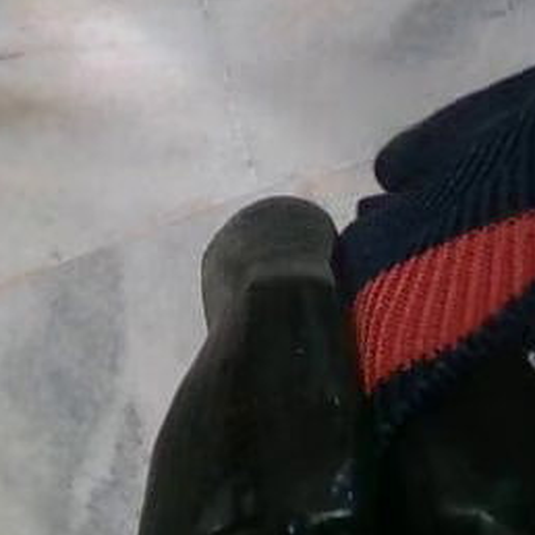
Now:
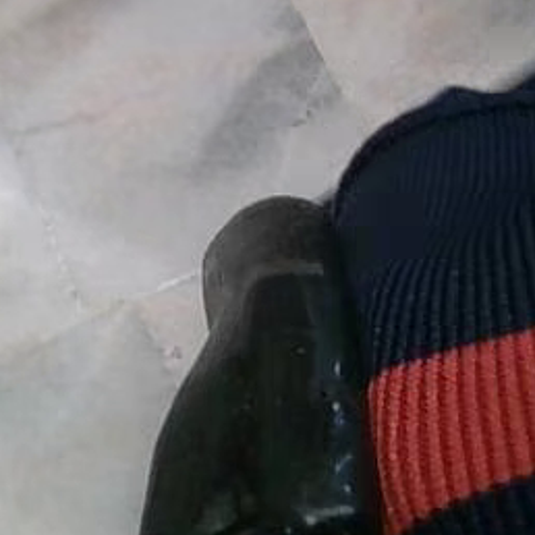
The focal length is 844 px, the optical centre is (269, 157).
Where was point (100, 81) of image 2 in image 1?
out of view
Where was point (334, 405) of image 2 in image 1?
on the gripper
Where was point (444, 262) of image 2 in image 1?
on the gripper
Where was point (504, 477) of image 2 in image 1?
on the gripper
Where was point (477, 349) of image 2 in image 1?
on the gripper
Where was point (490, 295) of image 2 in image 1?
on the gripper
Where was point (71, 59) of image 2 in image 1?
out of view
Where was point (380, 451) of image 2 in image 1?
on the gripper
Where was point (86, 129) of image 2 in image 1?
out of view
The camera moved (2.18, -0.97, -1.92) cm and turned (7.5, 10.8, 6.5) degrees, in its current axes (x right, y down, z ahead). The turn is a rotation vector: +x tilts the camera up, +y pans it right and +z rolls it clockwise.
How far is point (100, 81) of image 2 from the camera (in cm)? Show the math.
Match in image 1: out of view, so can't triangulate
Depth by eye: about 84.6 cm
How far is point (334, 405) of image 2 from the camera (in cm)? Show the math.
Match in image 1: it moves with the camera, so can't triangulate
Depth by eye: about 6.0 cm
